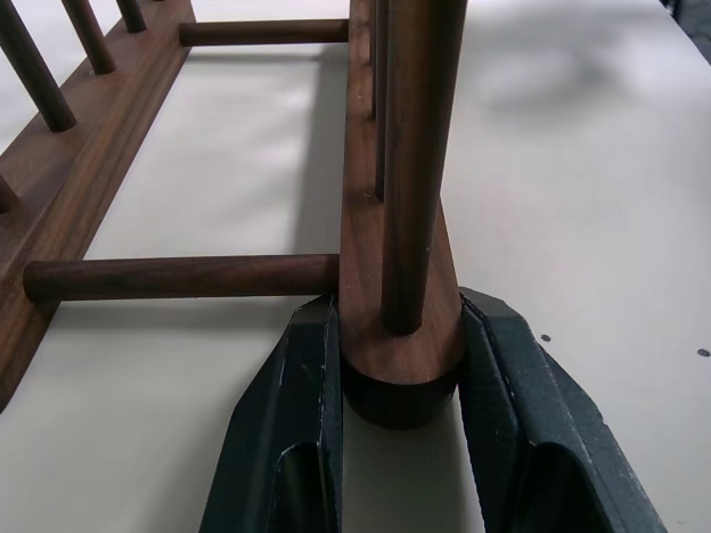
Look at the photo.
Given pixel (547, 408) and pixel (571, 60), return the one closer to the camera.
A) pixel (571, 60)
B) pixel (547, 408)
B
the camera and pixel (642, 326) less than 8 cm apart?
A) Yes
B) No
B
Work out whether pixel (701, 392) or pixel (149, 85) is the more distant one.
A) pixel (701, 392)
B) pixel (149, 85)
B
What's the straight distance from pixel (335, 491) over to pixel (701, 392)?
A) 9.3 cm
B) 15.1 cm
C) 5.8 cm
A
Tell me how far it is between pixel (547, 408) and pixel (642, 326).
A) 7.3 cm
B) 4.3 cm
A
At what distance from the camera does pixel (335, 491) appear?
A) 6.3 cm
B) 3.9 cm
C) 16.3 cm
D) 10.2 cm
A
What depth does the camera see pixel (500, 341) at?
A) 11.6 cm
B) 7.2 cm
B
